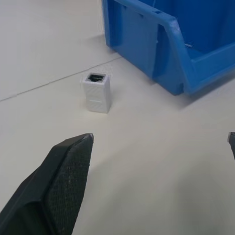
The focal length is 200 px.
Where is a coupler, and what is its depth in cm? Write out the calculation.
Position in the image: (96, 92)
Endpoints: (95, 73), (97, 112)
Size in pixels = sqrt((97 - 95)**2 + (112 - 73)**2) = 39 px
True size ~ 3.8 cm
Depth = focal length * true size / size in pixels = 200 * 3.8 / 39 = 19.5 cm
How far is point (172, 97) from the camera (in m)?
0.216
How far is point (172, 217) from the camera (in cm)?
12.6
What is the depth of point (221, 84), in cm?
23.6
